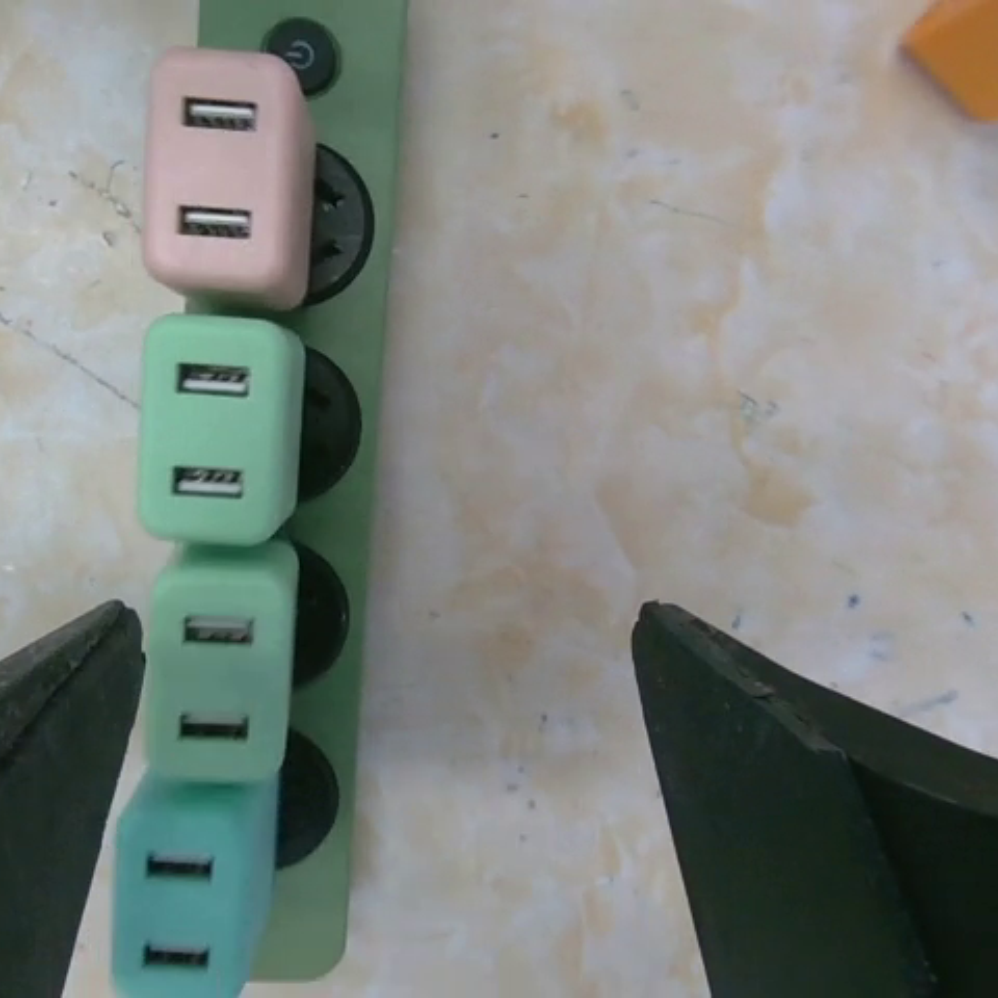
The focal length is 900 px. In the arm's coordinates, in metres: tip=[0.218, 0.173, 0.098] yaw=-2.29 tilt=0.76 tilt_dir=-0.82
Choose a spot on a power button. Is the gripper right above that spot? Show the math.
Power button: pixel (314, 53)
Going straight down, the gripper lands at: (371, 564)
Offset right in the picture ≈ -0.012 m
Offset up in the picture ≈ 0.113 m
Picture right, in the arm's axes = (cos(yaw), sin(yaw)) = (cos(-2.29), sin(-2.29)) = (-0.659, -0.752)
Picture up, in the arm's axes = (-sin(yaw), cos(yaw)) = (0.752, -0.659)
Move = offset right × picture right + offset up × picture up = -0.012 × (-0.659, -0.752) + 0.113 × (0.752, -0.659) = (0.093, -0.065) m
Goal = tip + move = (0.218, 0.173) + (0.093, -0.065) = (0.311, 0.108) m
Distance to move = √(0.093² + (-0.065)²) = 0.113 m
Lined up (within 0.02 m)? 0.113 ≥ 0.02, so no
